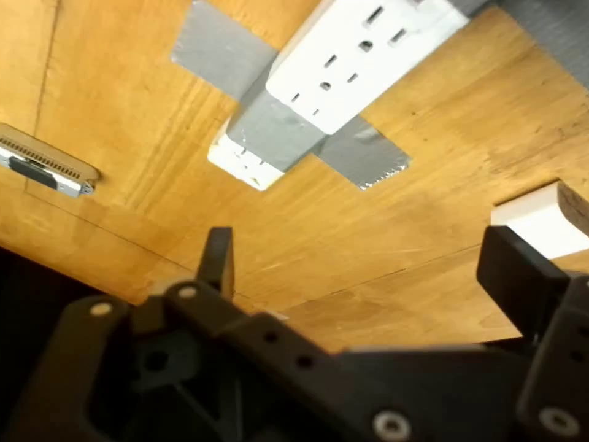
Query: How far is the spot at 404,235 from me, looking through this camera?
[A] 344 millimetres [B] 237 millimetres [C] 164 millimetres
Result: [A]
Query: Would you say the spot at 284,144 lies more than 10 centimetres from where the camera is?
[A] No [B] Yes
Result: [B]
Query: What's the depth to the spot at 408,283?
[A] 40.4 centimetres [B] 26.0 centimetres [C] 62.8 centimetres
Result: [A]
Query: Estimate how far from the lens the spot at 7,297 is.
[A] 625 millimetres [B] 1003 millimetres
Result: [A]
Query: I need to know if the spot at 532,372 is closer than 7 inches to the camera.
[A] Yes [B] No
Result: [A]
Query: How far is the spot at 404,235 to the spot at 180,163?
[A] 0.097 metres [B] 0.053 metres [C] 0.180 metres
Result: [C]
